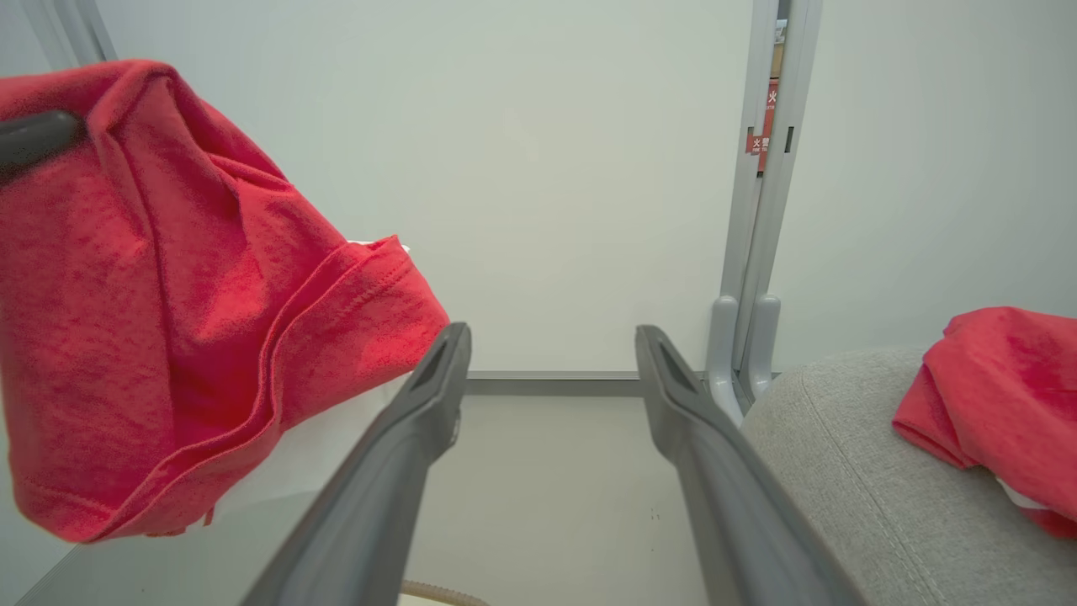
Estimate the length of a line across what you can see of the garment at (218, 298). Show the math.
Real size ≈ 15.1 cm
Edges: (198, 99), (237, 480)
Size in pixels = √((237 − 198)² + (480 − 99)²) = 383 px
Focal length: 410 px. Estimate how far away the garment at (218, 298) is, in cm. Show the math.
Depth = focal length × real size ÷ size in pixels = 410 × 15.1 ÷ 383 = 16.2 cm
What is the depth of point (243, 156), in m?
0.168
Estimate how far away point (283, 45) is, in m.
0.586
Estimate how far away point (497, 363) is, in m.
0.812
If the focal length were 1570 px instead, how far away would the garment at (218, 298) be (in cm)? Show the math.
Depth = focal length × real size ÷ size in pixels = 1570 × 15.1 ÷ 383 = 61.9 cm
